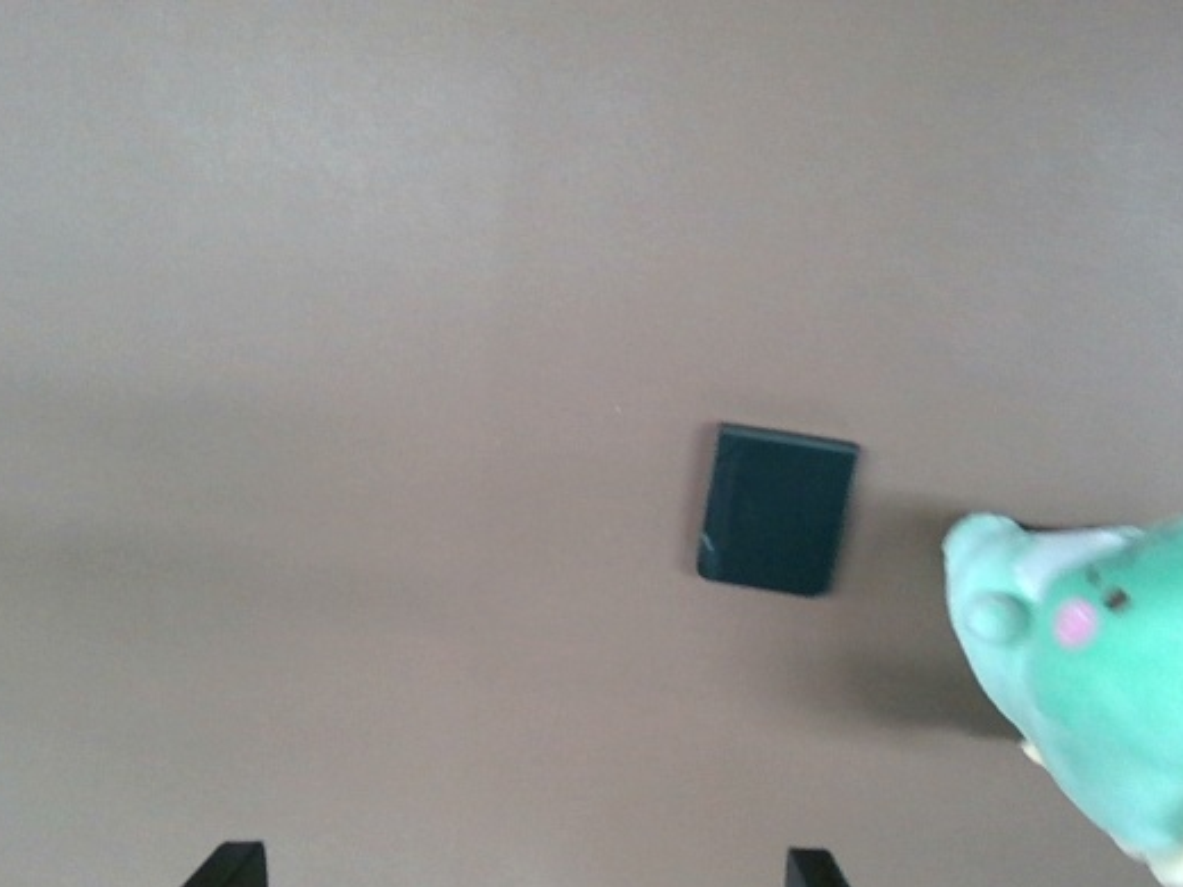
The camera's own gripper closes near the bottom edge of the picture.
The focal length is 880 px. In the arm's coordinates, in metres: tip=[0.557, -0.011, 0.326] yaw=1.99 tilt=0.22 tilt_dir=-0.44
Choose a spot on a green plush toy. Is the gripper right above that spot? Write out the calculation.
Green plush toy: at (1136, 685)
Where the gripper would land: (668, 503)
Error right in the image ≈ 0.172 m
Error up in the image ≈ -0.023 m
Image right, in the arm's axes = (cos(yaw), sin(yaw)) = (cos(1.99), sin(1.99)) = (-0.407, 0.913)
Image up, in the arm's axes = (-sin(yaw), cos(yaw)) = (-0.913, -0.407)
Move = error right * image right + error up * image up = 0.172 * (-0.407, 0.913) + (-0.023) * (-0.913, -0.407) = (-0.049, 0.166) m
Target = tip + move = (0.557, -0.011) + (-0.049, 0.166) = (0.508, 0.155) m
Distance to move = sqrt((-0.049)^2 + 0.166^2) = 0.173 m
Lined up (within 0.02 m)? 0.173 >= 0.02, so no
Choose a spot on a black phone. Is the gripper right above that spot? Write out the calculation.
Black phone: at (776, 508)
Where the gripper would land: (668, 503)
Error right in the image ≈ 0.057 m
Error up in the image ≈ 0.001 m
Image right, in the arm's axes = (cos(yaw), sin(yaw)) = (cos(1.99), sin(1.99)) = (-0.407, 0.913)
Image up, in the arm's axes = (-sin(yaw), cos(yaw)) = (-0.913, -0.407)
Move = error right * image right + error up * image up = 0.057 * (-0.407, 0.913) + 0.001 * (-0.913, -0.407) = (-0.024, 0.052) m
Target = tip + move = (0.557, -0.011) + (-0.024, 0.052) = (0.533, 0.041) m
Distance to move = sqrt((-0.024)^2 + 0.052^2) = 0.057 m
Lined up (within 0.02 m)? 0.057 >= 0.02, so no
